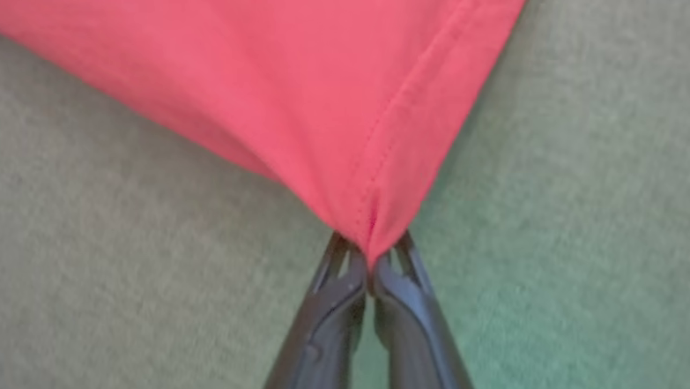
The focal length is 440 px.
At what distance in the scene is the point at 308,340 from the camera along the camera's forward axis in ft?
0.23

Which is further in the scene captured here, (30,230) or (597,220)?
(30,230)

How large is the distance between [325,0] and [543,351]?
0.13 meters

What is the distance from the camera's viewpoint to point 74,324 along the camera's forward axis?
146 mm

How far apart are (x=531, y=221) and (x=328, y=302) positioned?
76mm

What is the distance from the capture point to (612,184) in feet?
0.41

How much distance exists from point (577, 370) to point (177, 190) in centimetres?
13.2

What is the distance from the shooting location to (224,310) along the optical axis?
0.14m

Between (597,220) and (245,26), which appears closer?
(597,220)

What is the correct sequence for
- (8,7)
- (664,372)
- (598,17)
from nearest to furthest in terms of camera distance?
1. (664,372)
2. (598,17)
3. (8,7)

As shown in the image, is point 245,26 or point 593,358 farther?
point 245,26

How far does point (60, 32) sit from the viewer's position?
0.15m

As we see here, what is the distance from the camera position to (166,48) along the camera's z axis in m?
0.14

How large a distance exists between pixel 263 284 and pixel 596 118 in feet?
0.38

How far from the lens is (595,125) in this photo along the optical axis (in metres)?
0.13

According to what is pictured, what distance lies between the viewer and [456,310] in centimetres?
12.4

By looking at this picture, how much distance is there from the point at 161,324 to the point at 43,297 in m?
0.04

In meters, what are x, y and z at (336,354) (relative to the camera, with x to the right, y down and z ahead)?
(-0.001, 0.025, 0.068)

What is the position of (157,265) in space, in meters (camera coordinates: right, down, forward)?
(-0.060, 0.023, 0.143)

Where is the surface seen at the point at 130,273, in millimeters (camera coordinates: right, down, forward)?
(-70, 26, 144)

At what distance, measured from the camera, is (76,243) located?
15.0 centimetres

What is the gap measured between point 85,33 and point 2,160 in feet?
0.19

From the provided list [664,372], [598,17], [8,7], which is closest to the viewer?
[664,372]
